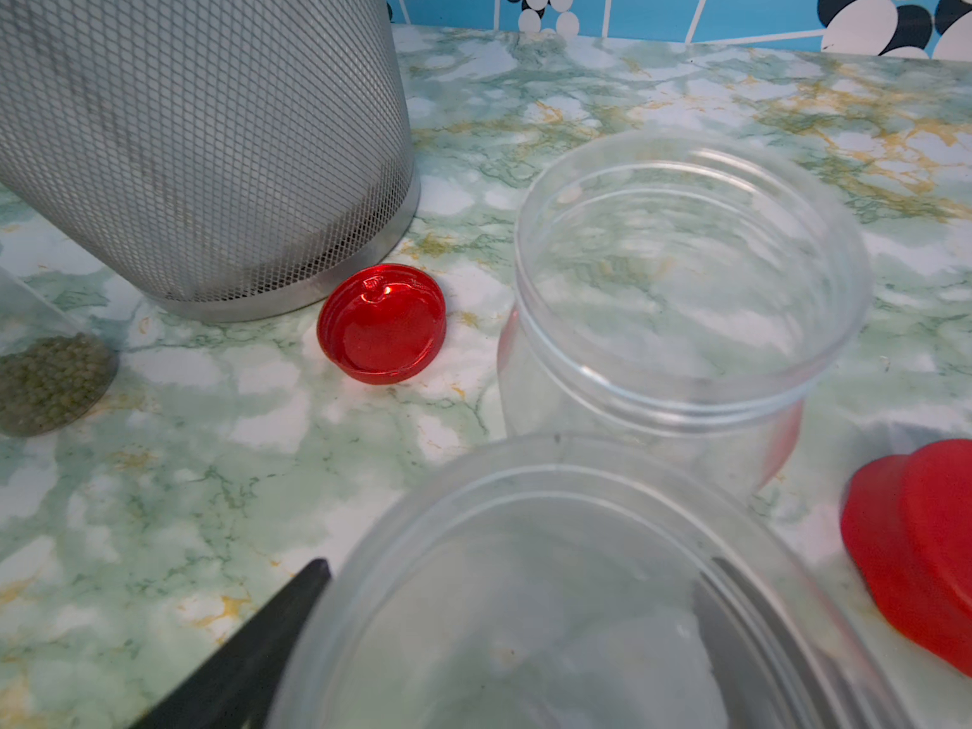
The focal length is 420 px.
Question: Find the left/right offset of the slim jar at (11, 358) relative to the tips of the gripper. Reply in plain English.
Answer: Centering the tool tip on the slim jar at (11, 358) calls for a sideways translation of 8.5 inches left.

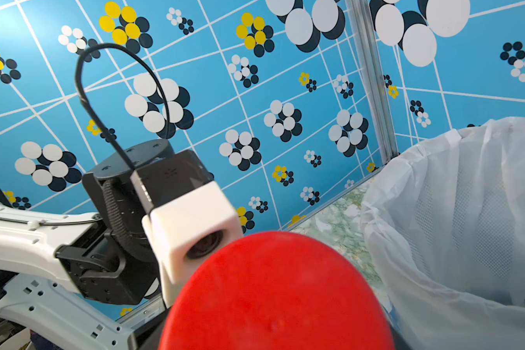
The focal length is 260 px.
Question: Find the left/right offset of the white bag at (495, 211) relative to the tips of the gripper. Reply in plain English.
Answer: Centering the tool tip on the white bag calls for a sideways translation of 11.3 inches right.

